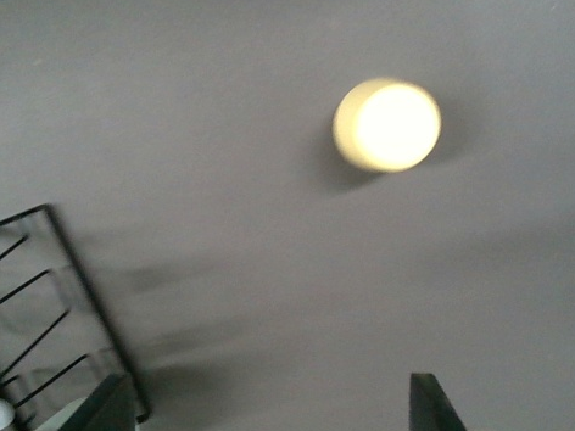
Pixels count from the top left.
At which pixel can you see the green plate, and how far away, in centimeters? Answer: There isn't a green plate in this view.
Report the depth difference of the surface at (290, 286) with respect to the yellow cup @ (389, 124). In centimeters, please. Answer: roughly 11.4cm
